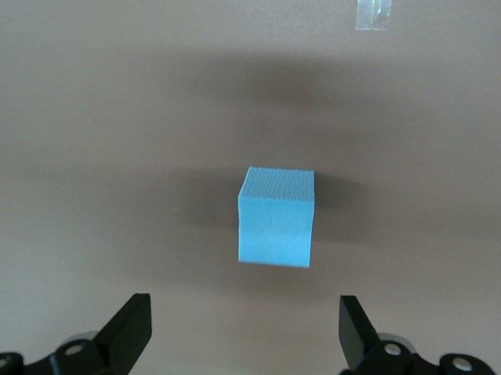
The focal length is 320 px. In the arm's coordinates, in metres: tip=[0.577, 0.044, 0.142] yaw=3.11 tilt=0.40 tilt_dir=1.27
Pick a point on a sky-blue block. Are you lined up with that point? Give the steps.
Sky-blue block: pixel (276, 197)
Going straight down, the gripper lands at: (266, 203)
Gap right in the image ≈ 0.007 m
Gap up in the image ≈ 0.003 m
Image right, in the arm's axes = (cos(yaw), sin(yaw)) = (cos(3.11), sin(3.11)) = (-1.000, 0.032)
Image up, in the arm's axes = (-sin(yaw), cos(yaw)) = (-0.032, -1.000)
Move = gap right · image right + gap up · image up = 0.007 · (-1.000, 0.032) + 0.003 · (-0.032, -1.000) = (-0.007, -0.003) m
Target = tip + move = (0.577, 0.044) + (-0.007, -0.003) = (0.570, 0.041) m
Length of the move = √((-0.007)² + (-0.003)²) = 0.008 m
Lined up (within 0.02 m)? 0.008 < 0.02, so yes
